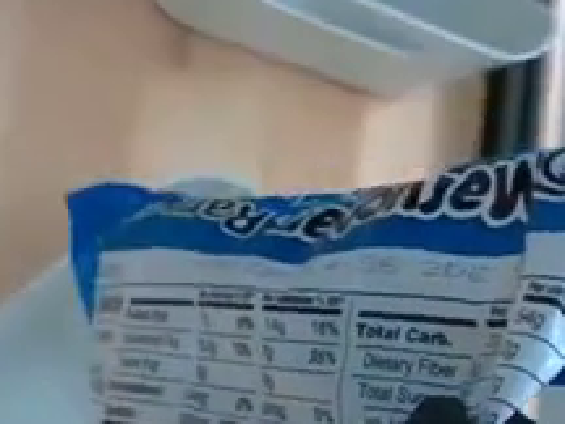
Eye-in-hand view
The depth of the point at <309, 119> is 0.341 meters.
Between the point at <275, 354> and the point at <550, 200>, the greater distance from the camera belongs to the point at <275, 354>.
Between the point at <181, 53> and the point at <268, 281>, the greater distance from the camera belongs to the point at <181, 53>.
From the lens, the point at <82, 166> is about 0.310 meters away.
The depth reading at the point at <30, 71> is 0.309 meters.
